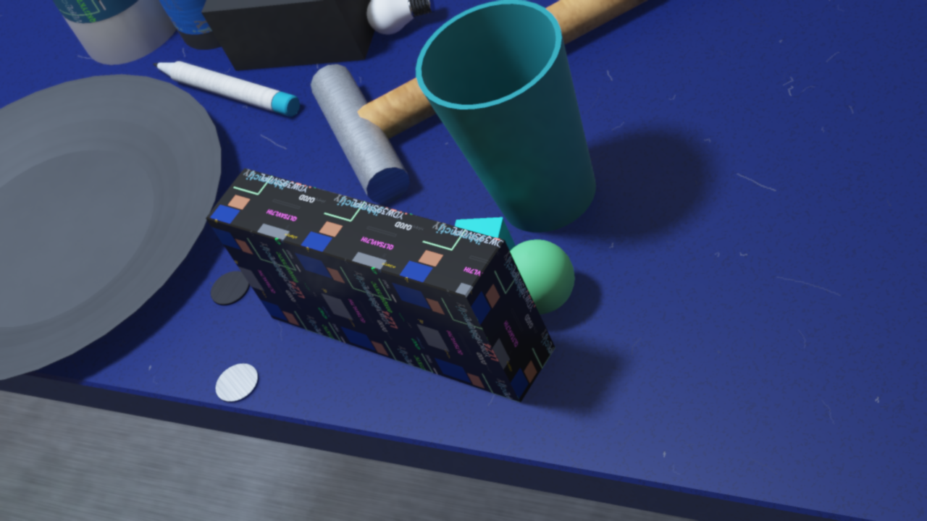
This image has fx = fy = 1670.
(1) Which is nearest the camera out of the coin at (x=237, y=383) and the marker at (x=232, y=87)?
Solution: Going with the coin.
(2) How far apart are the coin at (x=237, y=383) and the box at (x=386, y=281) in real space, point to point? (in centimetres)
Solution: About 14.6 cm, straight-line.
(3) What depth would a depth sensor at the camera report for the spot at (x=447, y=142)? (in centimetres)
Solution: The camera is 100.2 cm from the spot at (x=447, y=142).
(4) What's farther from the viewpoint: the spot at (x=550, y=0) or the box at (x=386, y=281)?
Solution: It's the spot at (x=550, y=0).
